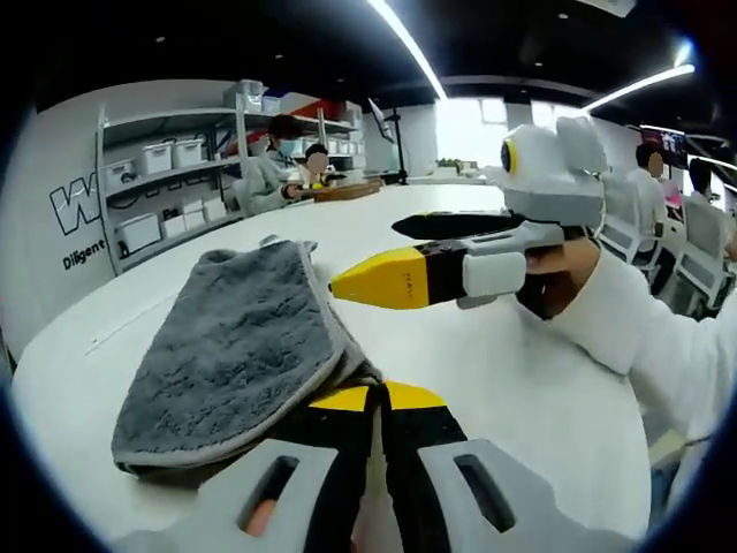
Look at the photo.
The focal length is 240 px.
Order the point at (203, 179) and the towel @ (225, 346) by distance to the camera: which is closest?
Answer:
the towel @ (225, 346)
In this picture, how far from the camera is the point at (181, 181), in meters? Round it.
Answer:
1.94 meters
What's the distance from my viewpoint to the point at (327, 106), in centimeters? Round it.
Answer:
422 centimeters
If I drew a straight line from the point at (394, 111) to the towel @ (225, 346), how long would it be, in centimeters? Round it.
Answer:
230 centimeters
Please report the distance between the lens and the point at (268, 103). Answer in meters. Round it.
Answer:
2.28 meters
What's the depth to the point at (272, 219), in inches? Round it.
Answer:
34 inches
